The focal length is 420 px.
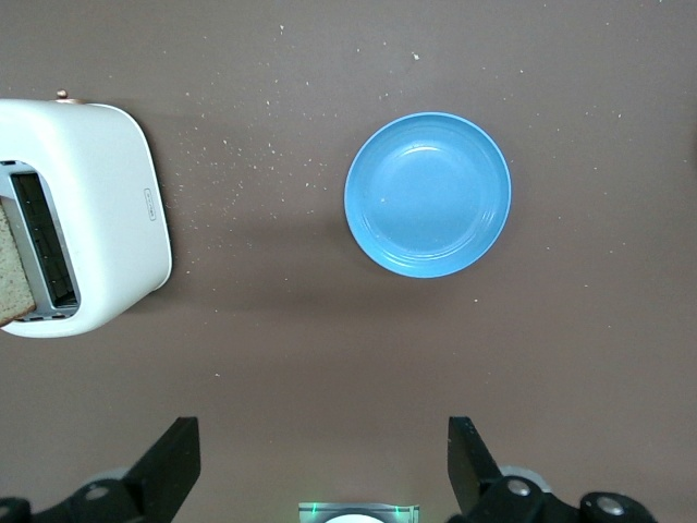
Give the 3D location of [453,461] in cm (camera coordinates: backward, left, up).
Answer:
(-14.1, -3.4, -6.6)

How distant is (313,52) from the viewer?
1.572 ft

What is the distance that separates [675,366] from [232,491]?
2.275 ft

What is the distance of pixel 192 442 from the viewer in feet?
0.47

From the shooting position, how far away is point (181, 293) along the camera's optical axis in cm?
57.1

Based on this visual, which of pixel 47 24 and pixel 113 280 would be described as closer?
pixel 113 280

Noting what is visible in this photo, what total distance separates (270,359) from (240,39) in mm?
409

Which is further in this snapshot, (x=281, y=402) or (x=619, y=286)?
(x=281, y=402)

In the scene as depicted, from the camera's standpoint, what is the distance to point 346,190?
1.645 ft

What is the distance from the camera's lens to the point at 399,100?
1.618 ft

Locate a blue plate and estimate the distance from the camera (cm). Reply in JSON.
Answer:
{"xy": [427, 194], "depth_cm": 51.8}

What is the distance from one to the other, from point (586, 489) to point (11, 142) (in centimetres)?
86.1

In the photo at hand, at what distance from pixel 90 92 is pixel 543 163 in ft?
1.80

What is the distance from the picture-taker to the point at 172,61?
484mm

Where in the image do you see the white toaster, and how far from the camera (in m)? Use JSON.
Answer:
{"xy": [105, 208], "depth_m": 0.405}

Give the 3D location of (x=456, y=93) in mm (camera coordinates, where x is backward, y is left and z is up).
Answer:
(-490, -122, 202)

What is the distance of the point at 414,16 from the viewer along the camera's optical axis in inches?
18.36

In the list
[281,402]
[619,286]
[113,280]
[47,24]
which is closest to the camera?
[113,280]

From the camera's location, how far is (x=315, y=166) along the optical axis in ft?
1.70
